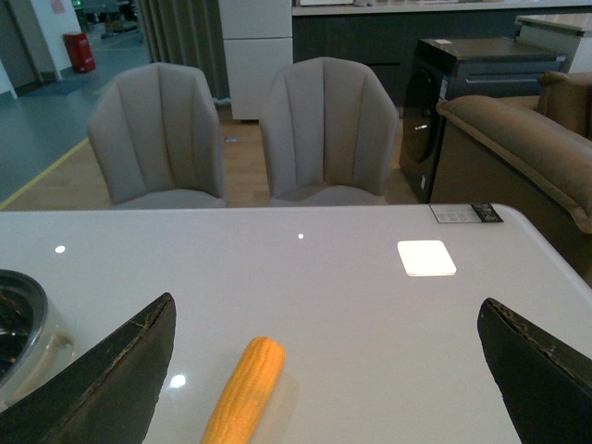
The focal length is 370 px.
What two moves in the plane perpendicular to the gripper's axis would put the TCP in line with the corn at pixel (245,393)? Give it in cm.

6.2 centimeters to the left and 27.8 centimeters down.

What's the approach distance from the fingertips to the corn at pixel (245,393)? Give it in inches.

About 6.7 inches.

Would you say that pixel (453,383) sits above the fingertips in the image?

No.

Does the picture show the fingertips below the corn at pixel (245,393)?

No.

